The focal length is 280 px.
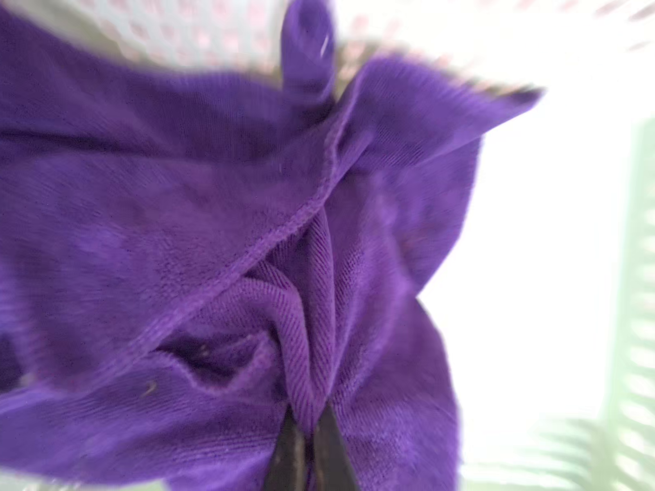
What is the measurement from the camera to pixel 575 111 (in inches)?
7.19

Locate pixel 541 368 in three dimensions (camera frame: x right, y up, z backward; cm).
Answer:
(13.7, -7.4, -18.5)

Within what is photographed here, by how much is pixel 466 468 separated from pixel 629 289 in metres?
0.149

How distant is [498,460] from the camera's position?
0.606ft

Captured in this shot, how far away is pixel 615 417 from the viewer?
19.0 centimetres

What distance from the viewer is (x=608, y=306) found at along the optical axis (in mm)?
188

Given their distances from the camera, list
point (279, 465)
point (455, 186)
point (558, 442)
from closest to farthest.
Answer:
1. point (279, 465)
2. point (455, 186)
3. point (558, 442)

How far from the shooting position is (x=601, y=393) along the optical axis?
189 mm

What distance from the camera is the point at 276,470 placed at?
0.062 meters

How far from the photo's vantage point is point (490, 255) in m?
0.180

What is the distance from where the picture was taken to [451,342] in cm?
18.0

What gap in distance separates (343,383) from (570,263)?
17.0cm

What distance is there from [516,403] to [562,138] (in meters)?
0.159

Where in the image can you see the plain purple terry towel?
[115, 237]

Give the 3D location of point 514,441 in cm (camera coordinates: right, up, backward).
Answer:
(12.1, -12.0, -18.5)

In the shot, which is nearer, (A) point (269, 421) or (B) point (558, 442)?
(A) point (269, 421)

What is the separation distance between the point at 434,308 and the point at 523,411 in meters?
0.087

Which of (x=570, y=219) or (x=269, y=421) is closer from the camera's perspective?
(x=269, y=421)
